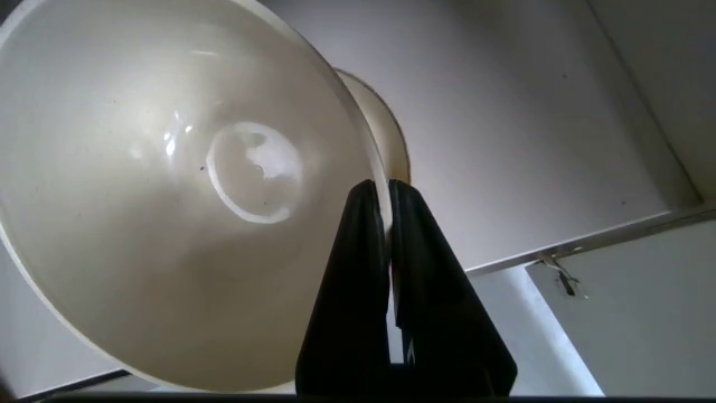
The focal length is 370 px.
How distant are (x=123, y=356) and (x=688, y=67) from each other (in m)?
0.247

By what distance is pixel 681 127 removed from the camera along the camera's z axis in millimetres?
160

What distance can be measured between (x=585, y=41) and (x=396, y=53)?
100mm

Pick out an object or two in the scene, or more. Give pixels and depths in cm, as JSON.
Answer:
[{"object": "bowl", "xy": [168, 191], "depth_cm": 17.0}]

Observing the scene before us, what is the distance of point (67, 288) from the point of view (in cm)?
14.2

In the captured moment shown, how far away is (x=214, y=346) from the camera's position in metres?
0.150

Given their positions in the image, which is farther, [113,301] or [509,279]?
[509,279]

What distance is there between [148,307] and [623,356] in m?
0.332

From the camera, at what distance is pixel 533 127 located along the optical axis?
18.8 cm

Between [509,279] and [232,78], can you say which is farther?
[509,279]

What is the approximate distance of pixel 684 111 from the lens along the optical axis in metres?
0.156

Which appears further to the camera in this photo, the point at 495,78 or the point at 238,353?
the point at 495,78

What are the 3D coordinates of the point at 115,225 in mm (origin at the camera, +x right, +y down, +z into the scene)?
(-105, 10, 159)

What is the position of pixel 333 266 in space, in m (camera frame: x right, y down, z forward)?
(-0.006, 0.016, 0.089)

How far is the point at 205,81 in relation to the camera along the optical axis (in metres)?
0.152

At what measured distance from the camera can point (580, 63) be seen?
190 millimetres

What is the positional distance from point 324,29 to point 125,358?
0.670ft

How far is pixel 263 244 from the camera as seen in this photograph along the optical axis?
172mm
